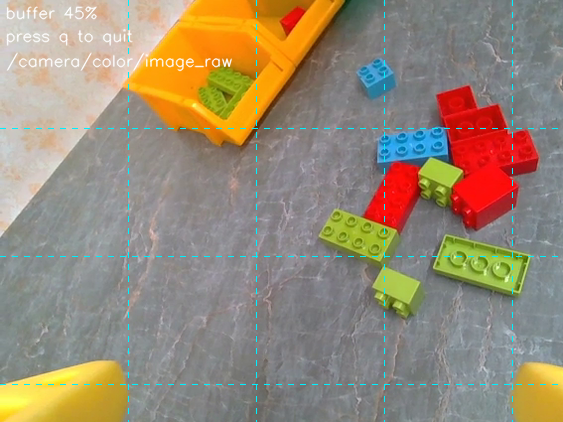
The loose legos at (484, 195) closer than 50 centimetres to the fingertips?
yep
